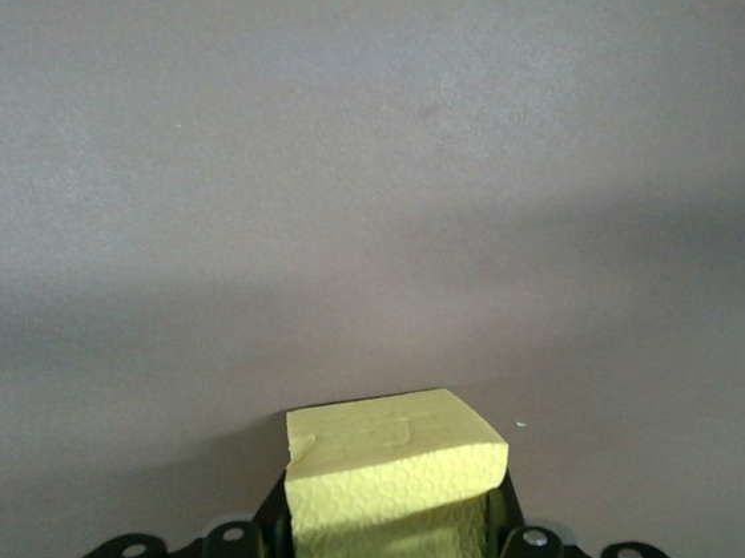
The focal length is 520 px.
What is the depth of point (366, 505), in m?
0.13
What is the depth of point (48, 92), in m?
0.16
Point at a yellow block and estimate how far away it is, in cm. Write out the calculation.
Position in the image: (391, 474)
Opposite edges: (290, 506), (483, 506)
Size in pixels = 483 - 290 = 193 px
True size ~ 5.0 cm
Depth = focal length * true size / size in pixels = 520 * 5.0 / 193 = 13.5 cm
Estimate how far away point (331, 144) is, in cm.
17.4
